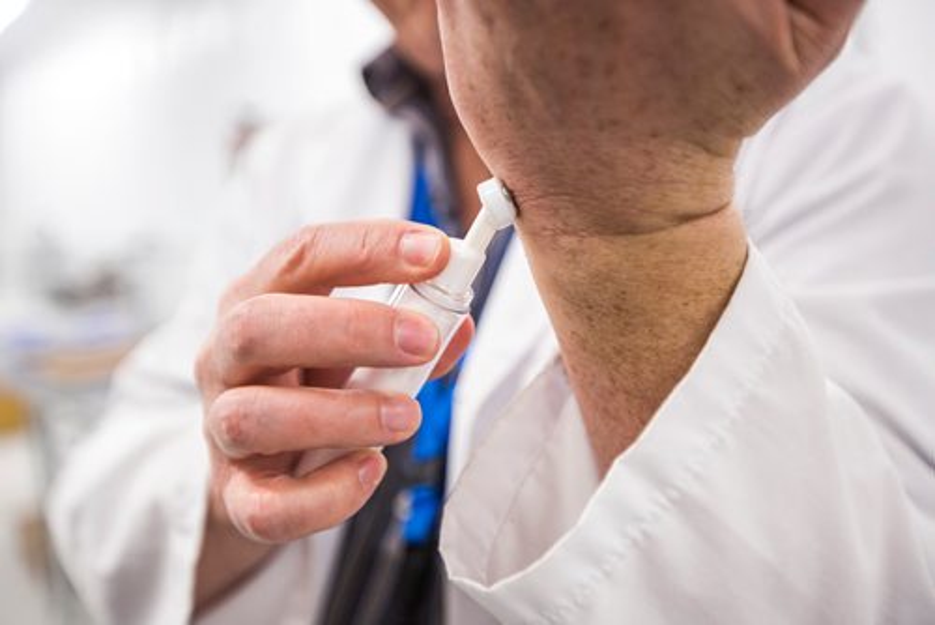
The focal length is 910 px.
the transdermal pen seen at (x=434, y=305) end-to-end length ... 4.9 inches
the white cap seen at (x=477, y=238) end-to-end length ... 1.7 inches
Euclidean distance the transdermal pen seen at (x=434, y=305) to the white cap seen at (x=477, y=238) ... 1.1 inches
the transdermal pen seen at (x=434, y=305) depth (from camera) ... 12.9 inches
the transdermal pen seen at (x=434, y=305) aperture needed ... 1.0 inches
